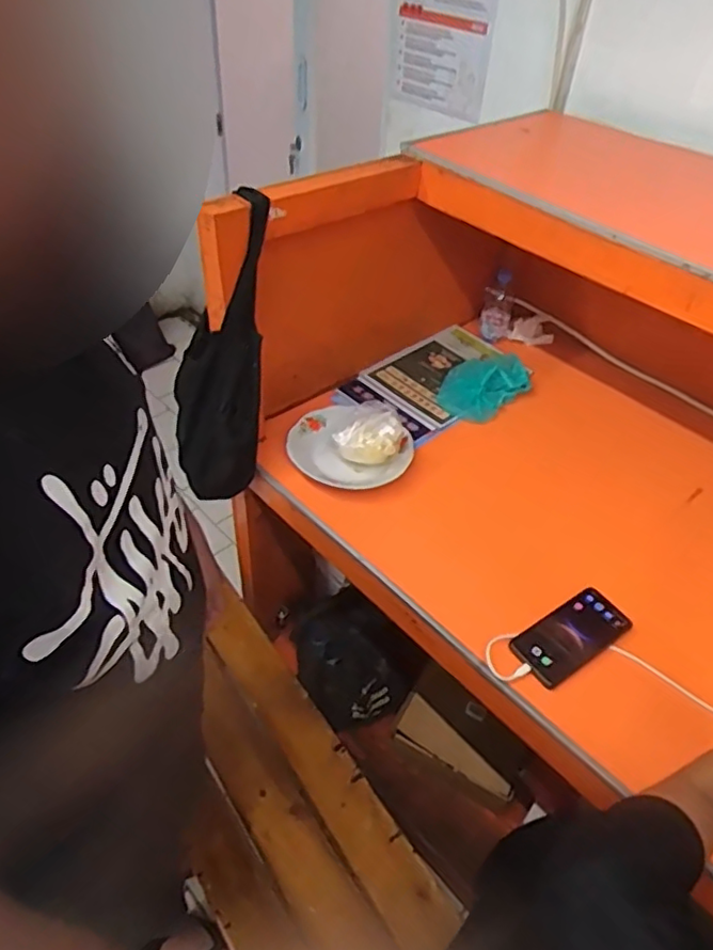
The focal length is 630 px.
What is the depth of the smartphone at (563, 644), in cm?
85.4
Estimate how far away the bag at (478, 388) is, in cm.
124.8
